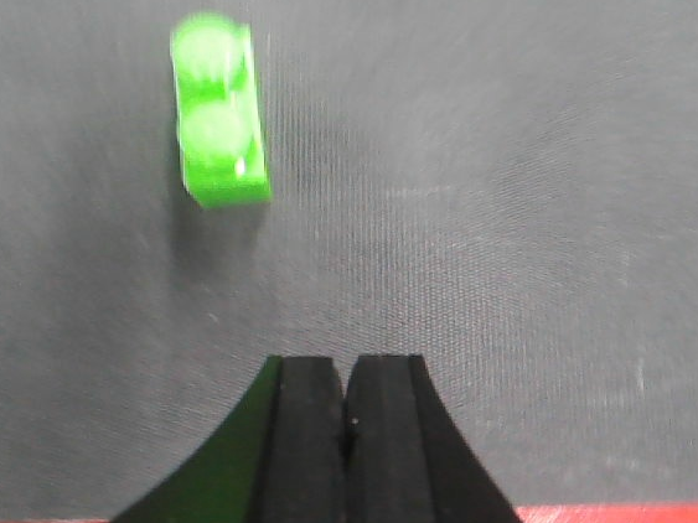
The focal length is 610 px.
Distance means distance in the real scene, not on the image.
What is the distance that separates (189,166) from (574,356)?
181 mm

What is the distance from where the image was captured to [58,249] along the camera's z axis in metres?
0.263

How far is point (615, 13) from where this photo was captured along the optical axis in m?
0.287

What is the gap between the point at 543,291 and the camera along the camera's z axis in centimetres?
27.4

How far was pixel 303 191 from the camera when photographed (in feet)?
0.895

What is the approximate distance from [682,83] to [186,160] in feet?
0.746

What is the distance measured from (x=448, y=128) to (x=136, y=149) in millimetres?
141

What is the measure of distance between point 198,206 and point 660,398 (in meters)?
0.216

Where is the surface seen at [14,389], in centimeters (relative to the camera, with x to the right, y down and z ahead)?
(-13.9, 5.3, 25.6)

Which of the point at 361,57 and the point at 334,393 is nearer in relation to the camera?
the point at 334,393

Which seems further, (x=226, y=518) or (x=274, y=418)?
(x=274, y=418)

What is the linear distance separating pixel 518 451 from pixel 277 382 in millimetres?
196

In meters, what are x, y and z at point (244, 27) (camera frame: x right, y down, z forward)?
(-0.048, -0.108, 0.276)

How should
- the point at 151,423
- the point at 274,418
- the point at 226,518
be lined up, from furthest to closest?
the point at 151,423, the point at 274,418, the point at 226,518

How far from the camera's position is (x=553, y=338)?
0.893ft

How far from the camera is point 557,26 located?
0.934 ft

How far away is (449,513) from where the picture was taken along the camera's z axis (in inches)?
2.77

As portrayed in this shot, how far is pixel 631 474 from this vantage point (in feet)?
0.878

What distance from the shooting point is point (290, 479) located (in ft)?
0.257

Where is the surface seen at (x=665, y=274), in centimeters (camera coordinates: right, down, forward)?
(14.0, 0.5, 27.8)

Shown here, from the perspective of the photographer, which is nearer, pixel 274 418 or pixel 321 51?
pixel 274 418

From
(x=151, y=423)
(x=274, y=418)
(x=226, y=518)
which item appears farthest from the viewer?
(x=151, y=423)

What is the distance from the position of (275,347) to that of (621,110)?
0.191 meters
